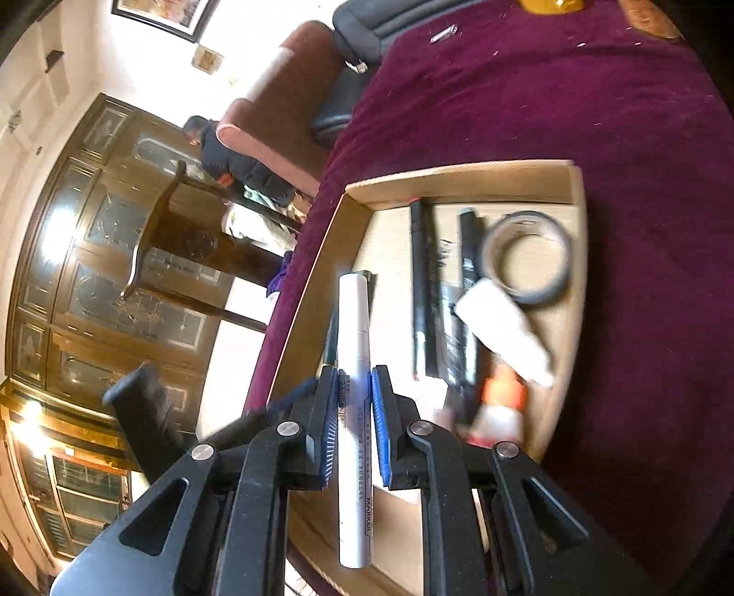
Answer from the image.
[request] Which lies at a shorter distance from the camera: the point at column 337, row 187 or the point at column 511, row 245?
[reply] the point at column 511, row 245
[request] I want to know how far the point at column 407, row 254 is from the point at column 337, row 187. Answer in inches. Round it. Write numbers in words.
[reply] six inches
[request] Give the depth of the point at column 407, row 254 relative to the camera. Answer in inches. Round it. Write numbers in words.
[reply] eight inches
